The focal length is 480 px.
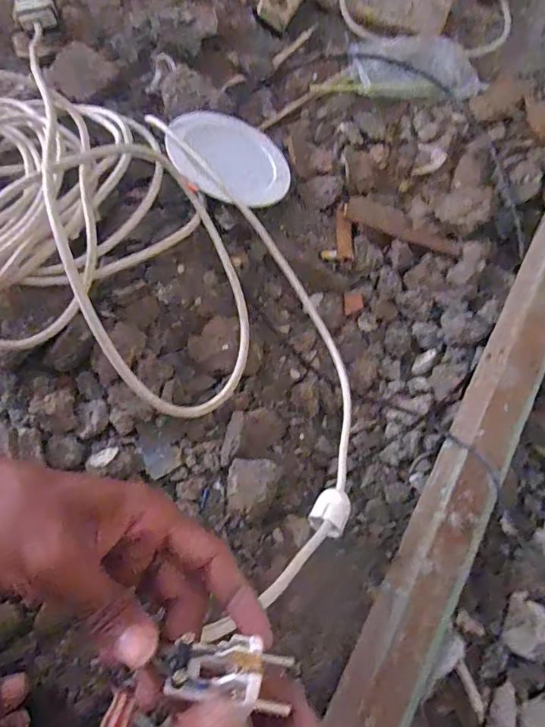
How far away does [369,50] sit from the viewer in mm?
828

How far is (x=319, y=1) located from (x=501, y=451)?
0.82 m

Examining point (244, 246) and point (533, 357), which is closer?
point (533, 357)

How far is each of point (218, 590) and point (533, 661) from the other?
0.43m

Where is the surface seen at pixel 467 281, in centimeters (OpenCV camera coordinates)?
(26.9, -11.4, 65.6)

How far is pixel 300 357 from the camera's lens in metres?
0.62

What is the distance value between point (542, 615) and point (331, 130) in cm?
71.7

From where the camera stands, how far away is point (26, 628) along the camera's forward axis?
0.46 metres

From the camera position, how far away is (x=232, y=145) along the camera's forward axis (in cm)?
68.5

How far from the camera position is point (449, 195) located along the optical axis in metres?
0.73

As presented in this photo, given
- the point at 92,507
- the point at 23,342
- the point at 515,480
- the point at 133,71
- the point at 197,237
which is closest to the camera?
the point at 92,507

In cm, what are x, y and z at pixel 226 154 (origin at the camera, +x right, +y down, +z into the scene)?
(-6.5, -29.5, 67.1)

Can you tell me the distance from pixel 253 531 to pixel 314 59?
77.7 cm

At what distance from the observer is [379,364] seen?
63.7cm

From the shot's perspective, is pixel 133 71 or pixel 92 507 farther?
pixel 133 71

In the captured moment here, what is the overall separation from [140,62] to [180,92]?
6.14 inches

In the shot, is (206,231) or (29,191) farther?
(206,231)

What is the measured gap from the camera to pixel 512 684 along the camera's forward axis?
19.31 inches

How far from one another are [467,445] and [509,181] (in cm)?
47.7

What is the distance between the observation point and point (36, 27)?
731 millimetres

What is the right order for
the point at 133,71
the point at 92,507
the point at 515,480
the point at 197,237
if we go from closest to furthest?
the point at 92,507, the point at 515,480, the point at 197,237, the point at 133,71

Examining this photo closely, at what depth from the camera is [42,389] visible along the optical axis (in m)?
0.54

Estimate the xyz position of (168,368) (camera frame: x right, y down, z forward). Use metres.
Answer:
(-0.124, 0.006, 0.571)
